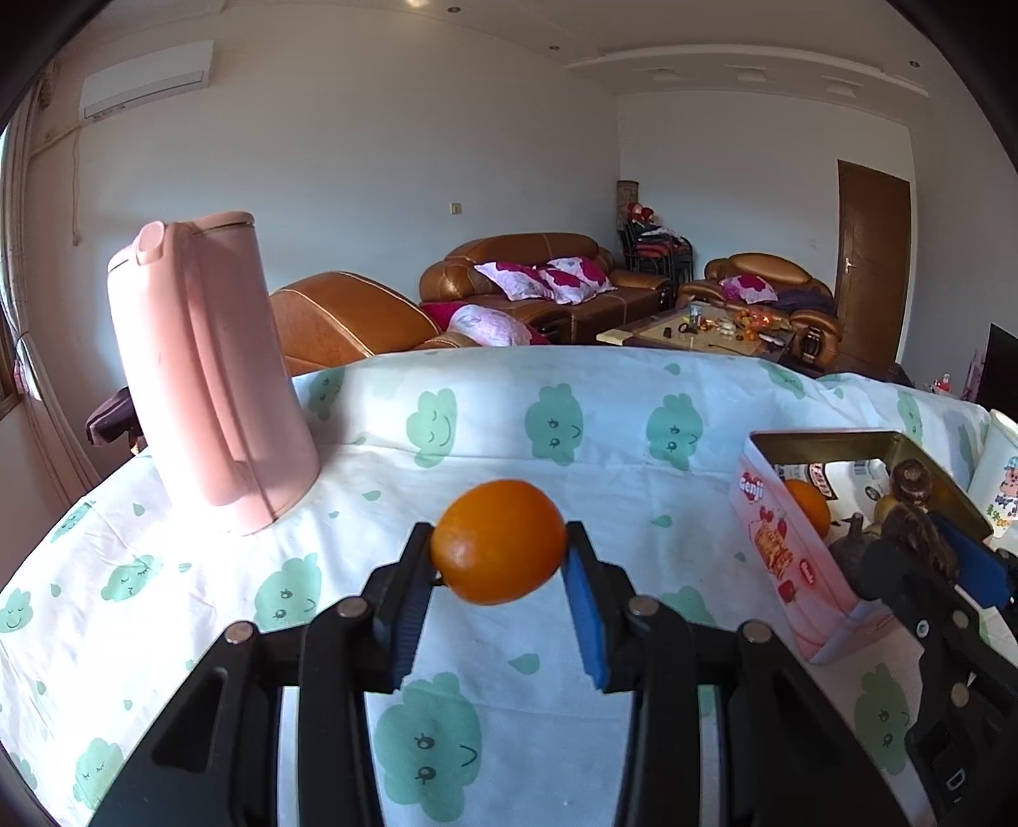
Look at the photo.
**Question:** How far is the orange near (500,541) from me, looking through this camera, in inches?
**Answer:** 3.8 inches.

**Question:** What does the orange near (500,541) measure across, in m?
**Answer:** 0.037 metres.

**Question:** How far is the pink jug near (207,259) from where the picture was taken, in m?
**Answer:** 0.166 metres.

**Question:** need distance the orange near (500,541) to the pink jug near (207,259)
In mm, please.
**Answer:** 229 millimetres.

